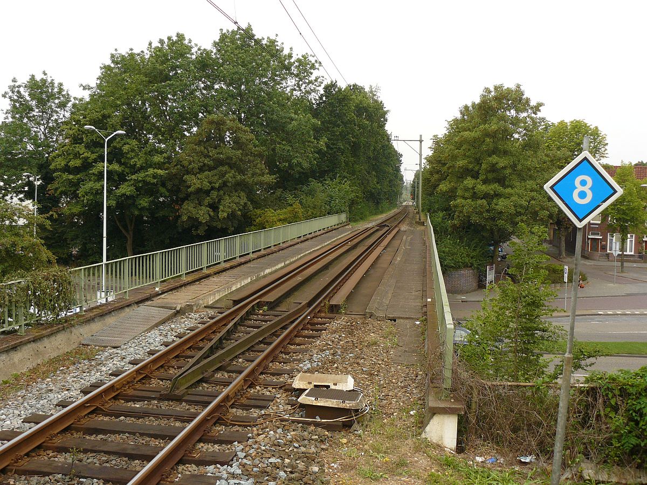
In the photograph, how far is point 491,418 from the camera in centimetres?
583

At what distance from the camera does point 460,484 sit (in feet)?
14.8

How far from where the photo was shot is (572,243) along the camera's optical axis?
59781 mm

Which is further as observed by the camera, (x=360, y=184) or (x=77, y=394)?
(x=360, y=184)

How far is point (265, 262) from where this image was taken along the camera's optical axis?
59.1ft

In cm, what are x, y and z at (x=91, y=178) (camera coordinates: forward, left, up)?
(3073, 1488, 414)

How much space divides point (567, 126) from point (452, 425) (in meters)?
54.1

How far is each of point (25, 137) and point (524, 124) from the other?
42.5m

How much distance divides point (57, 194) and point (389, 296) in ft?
93.5

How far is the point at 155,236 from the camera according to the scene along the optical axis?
38094 mm

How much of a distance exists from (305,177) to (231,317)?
39.1 m

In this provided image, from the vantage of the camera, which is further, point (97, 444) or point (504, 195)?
point (504, 195)

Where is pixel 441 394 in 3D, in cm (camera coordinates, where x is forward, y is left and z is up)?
(574, -142, -182)

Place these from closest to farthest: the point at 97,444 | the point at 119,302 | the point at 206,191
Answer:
1. the point at 97,444
2. the point at 119,302
3. the point at 206,191

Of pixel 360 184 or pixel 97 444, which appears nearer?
pixel 97 444

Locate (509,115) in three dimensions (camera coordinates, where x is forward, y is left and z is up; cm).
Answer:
(3500, -1359, 929)

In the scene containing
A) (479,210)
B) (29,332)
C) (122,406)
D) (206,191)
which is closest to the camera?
(122,406)

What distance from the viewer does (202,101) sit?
3694 cm

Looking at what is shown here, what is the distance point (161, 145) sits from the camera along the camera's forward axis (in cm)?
3462

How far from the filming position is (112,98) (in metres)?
34.0

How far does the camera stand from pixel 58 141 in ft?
139

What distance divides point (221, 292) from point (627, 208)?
146 feet

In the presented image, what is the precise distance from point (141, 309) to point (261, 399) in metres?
5.68
